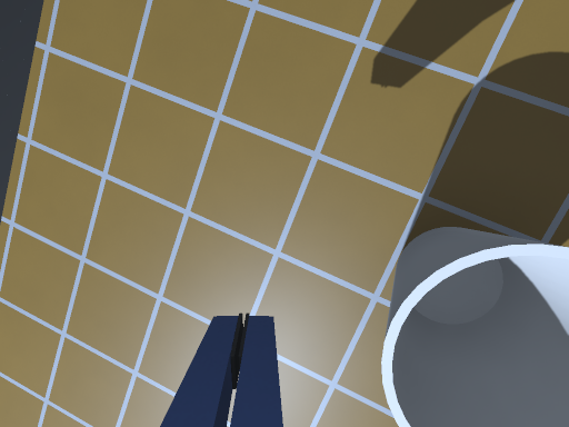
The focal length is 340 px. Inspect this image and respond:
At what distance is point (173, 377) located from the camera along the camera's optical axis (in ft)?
0.719

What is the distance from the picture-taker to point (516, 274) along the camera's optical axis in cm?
15.1

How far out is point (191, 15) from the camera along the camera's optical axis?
183mm

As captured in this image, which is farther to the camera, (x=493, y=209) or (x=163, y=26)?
(x=163, y=26)

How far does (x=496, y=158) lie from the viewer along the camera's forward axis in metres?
0.161

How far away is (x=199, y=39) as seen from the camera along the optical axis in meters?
0.184

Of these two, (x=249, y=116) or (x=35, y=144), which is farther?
(x=35, y=144)

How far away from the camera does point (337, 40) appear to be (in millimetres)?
169

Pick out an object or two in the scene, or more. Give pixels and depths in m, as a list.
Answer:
- cup (478,333): 0.161 m

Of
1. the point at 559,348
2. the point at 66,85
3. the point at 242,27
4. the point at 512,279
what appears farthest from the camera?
the point at 66,85

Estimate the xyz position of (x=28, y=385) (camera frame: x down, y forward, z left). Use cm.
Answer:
(12.4, 24.8, 18.6)

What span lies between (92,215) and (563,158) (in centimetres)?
25.5

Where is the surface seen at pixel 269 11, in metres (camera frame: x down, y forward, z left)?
(-0.102, 0.174, 0.008)

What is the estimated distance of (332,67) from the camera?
171 mm

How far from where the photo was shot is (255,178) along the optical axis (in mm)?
188

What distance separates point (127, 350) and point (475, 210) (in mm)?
223

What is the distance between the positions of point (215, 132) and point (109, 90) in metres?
0.070

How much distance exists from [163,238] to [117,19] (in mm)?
126
